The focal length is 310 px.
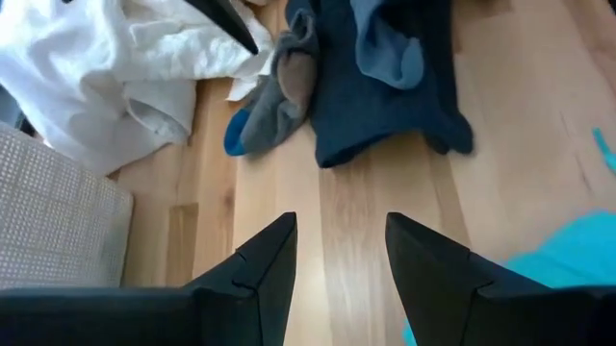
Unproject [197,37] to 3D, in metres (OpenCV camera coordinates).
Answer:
(-0.119, -0.147, 0.326)

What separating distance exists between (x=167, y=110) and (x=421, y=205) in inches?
10.82

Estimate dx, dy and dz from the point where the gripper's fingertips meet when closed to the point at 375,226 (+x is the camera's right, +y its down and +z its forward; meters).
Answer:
(0.042, 0.020, 0.139)

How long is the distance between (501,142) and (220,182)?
25.4 centimetres

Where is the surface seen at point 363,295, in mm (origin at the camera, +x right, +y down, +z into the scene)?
(40, 90, 237)

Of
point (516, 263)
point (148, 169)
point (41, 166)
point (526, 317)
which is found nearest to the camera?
point (526, 317)

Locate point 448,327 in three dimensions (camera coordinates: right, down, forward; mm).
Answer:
(29, 32, 66)

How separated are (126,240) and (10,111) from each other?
411 mm

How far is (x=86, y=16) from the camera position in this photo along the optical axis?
29.2cm

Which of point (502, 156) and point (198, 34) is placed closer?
point (502, 156)

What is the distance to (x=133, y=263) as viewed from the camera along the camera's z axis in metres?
0.335

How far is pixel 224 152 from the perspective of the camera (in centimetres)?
33.2

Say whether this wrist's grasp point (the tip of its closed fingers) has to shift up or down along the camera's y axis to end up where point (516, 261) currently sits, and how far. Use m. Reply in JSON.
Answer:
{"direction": "down", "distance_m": 0.033}

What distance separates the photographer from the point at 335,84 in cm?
22.6

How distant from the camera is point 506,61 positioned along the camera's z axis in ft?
0.805

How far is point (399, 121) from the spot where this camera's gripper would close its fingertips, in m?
0.117

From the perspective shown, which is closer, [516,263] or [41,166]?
[516,263]

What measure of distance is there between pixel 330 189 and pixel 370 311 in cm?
10.2

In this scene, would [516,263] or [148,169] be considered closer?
[516,263]

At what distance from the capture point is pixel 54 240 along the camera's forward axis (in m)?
0.259

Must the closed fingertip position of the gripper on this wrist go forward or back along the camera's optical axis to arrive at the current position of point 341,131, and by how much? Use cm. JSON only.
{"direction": "forward", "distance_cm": 11.6}

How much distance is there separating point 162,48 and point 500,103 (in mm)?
318

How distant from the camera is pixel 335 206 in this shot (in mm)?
267

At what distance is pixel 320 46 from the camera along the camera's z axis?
24.8 centimetres

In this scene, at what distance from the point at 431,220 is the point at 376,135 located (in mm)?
79

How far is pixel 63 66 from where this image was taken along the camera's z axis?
11.21 inches

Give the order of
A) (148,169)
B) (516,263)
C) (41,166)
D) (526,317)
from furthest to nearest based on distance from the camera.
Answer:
(148,169), (41,166), (516,263), (526,317)
